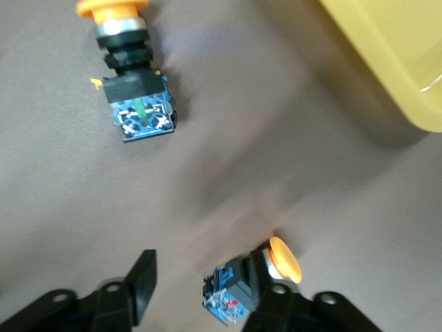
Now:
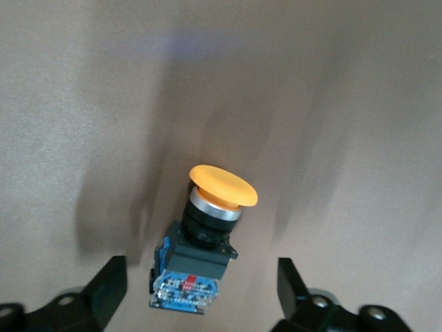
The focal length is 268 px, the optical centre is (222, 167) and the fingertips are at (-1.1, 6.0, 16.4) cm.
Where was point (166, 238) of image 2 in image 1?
[230, 269]
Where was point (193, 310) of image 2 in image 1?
[223, 320]
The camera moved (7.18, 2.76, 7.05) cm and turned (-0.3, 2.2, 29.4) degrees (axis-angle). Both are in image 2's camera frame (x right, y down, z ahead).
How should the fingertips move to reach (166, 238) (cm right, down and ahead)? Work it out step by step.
In image 1: (230, 269)
Lens distortion: small
With the camera's turn undone = (230, 269) rotated by (0.3, -2.2, -29.4) degrees = (269, 253)
Disparity in x = 269 - 166 = 103 px
Pixels from centre = 269 - 222 = 47 px
Depth = (focal length * move right - pixels from centre * move ahead) / disparity = (268 * 7.18 - 47 * 7.05) / 103 = (1924.24 - 331.35) / 103 = 1592.89 / 103 = 15.5 cm
Right of the camera = (x - centre x) * depth / focal length = (166 - 222) * 15.5 / 268 = -3.2 cm
Down from the camera = (y - centre y) * depth / focal length = (238 - 167) * 15.5 / 268 = 4.1 cm
From the fingertips = (right, down, depth) - fingertips = (-3.2, 4.1, 15.5) - (-1.1, 6.0, 16.4) = (-2.1, -1.9, -0.9) cm
Between the fingers? no
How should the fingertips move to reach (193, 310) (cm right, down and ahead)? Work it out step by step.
In image 1: (223, 320)
Lens distortion: small
With the camera's turn undone = (223, 320) rotated by (0.3, -2.2, -29.4) degrees = (287, 300)
Disparity in x = 287 - 193 = 94 px
Pixels from centre = 287 - 222 = 65 px
Depth = (focal length * move right - pixels from centre * move ahead) / disparity = (268 * 7.18 - 65 * 7.05) / 94 = (1924.24 - 458.25) / 94 = 1465.99 / 94 = 15.6 cm
Right of the camera = (x - centre x) * depth / focal length = (193 - 222) * 15.6 / 268 = -1.7 cm
Down from the camera = (y - centre y) * depth / focal length = (310 - 167) * 15.6 / 268 = 8.3 cm
From the fingertips = (right, down, depth) - fingertips = (-1.7, 8.3, 15.6) - (-1.1, 6.0, 16.4) = (-0.6, 2.3, -0.8) cm
Between the fingers? no
